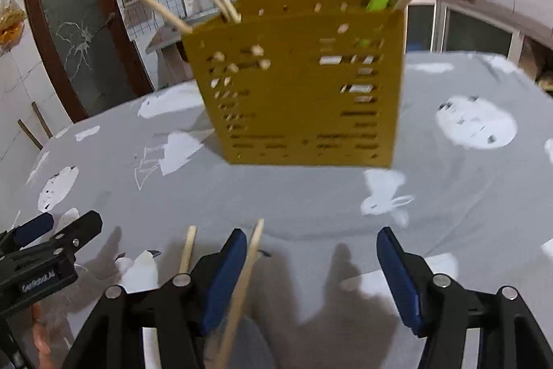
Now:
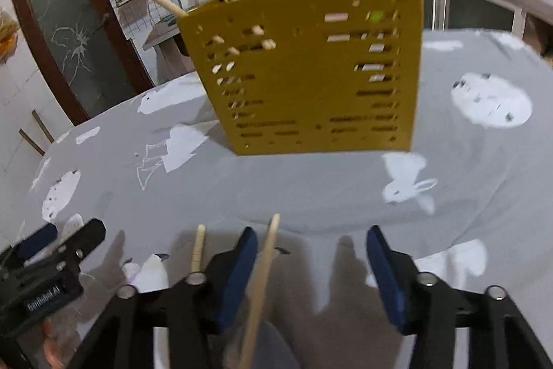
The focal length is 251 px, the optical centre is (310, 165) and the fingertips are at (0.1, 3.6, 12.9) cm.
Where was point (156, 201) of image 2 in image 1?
[152, 202]
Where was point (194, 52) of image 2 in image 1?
[195, 65]
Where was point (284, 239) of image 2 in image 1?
[267, 243]
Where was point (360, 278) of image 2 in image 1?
[338, 283]
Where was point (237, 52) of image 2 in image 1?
[235, 69]
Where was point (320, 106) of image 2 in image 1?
[308, 123]
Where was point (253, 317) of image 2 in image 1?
[233, 313]
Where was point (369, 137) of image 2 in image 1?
[352, 154]
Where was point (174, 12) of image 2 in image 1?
[177, 25]
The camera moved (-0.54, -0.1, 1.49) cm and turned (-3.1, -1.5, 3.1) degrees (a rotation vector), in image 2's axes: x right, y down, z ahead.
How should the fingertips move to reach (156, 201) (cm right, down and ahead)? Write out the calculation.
Same point in image 1: (152, 202)
Lens distortion: too large to triangulate
Depth by eye ≈ 19.5 cm
Right of the camera ≈ -14.0 cm
Down from the camera ≈ 3.4 cm
Offset = (right, down, depth) − fingertips = (-14.0, 3.4, 19.5) − (0.1, 3.6, 12.9) = (-14.1, -0.2, 6.6) cm
Between the fingers? no
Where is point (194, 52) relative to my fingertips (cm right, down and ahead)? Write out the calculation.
Same point in image 1: (195, 65)
Lens distortion: too large to triangulate
Depth by eye ≈ 14.3 cm
Right of the camera ≈ -7.8 cm
Down from the camera ≈ -7.5 cm
Offset = (right, down, depth) − fingertips = (-7.8, -7.5, 14.3) − (0.1, 3.6, 12.9) = (-7.9, -11.1, 1.4) cm
Between the fingers? no
